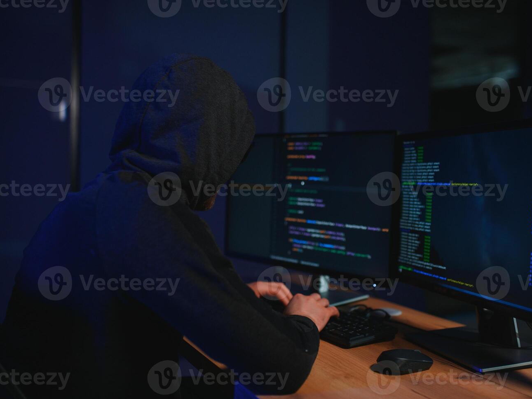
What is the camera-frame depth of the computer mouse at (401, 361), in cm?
98.4
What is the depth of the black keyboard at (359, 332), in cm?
117.9
